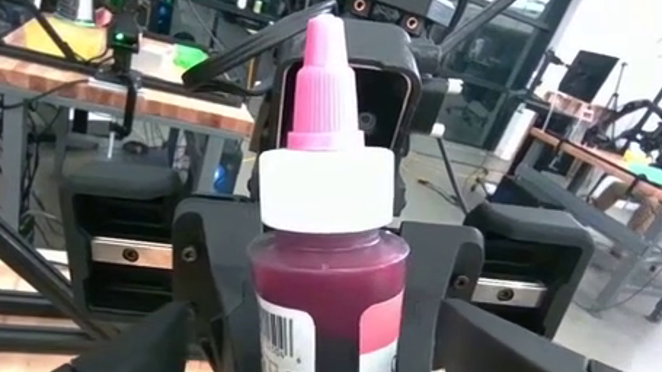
can you tell me if the bottle located at (329, 259) is down or up from the white cap located at (326, 189) in the picture? Down.
Imagine sliding the pink cap located at (326, 128) to where the bottle located at (329, 259) is: how far left/right, up/down and forward/back does it go, by the camera's axes? Right: 0.1 centimeters, down: 2.5 centimeters, forward: 0.0 centimeters.
Is the white cap located at (326, 189) more than 3 centimeters wide from edge to edge? True or false? False.
